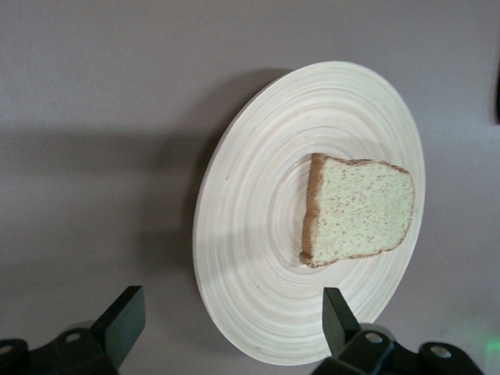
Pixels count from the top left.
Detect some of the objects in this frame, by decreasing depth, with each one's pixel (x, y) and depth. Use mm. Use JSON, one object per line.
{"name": "bread slice", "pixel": [356, 208], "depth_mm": 332}
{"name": "white round plate", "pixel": [254, 286], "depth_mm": 290}

